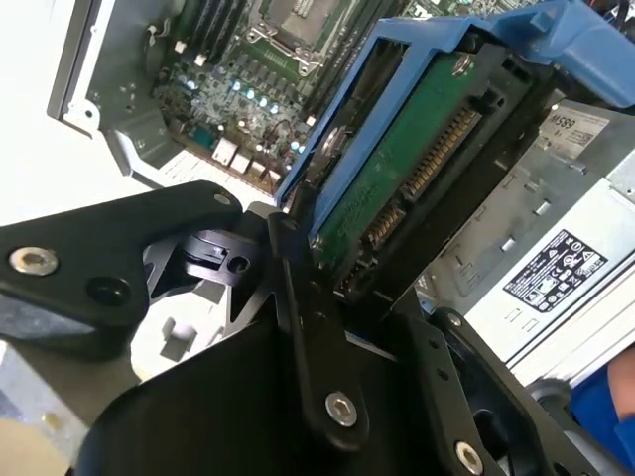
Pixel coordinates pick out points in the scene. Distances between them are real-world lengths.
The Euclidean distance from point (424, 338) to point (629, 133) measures 27.2 centimeters.
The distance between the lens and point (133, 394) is 6.1 centimeters.
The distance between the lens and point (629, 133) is 26.9 centimeters.
